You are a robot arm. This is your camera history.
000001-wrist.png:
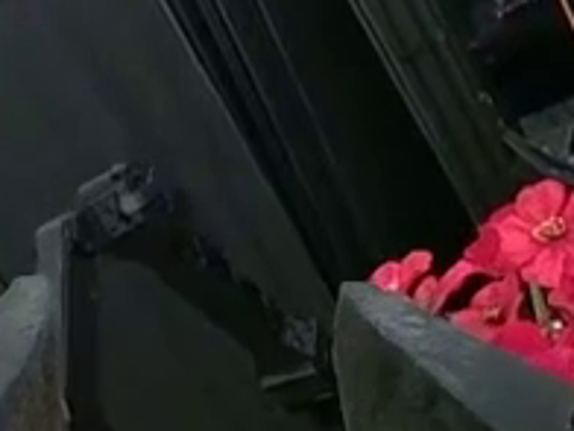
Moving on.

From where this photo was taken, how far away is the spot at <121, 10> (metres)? 2.70 m.
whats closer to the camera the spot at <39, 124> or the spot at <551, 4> The spot at <39, 124>.
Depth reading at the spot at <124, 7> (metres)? 2.71 m.
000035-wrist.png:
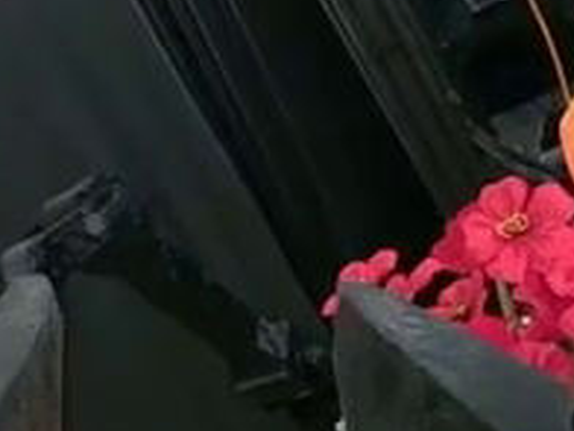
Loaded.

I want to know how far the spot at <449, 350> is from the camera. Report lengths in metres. 0.09 m.
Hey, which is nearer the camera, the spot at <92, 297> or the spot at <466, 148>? The spot at <466, 148>.
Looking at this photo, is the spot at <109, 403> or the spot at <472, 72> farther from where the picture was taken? The spot at <472, 72>.
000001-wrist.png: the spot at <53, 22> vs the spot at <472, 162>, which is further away The spot at <53, 22>.
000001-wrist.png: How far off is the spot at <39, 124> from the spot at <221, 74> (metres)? 0.63 m.
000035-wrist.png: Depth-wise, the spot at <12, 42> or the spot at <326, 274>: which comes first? The spot at <12, 42>.
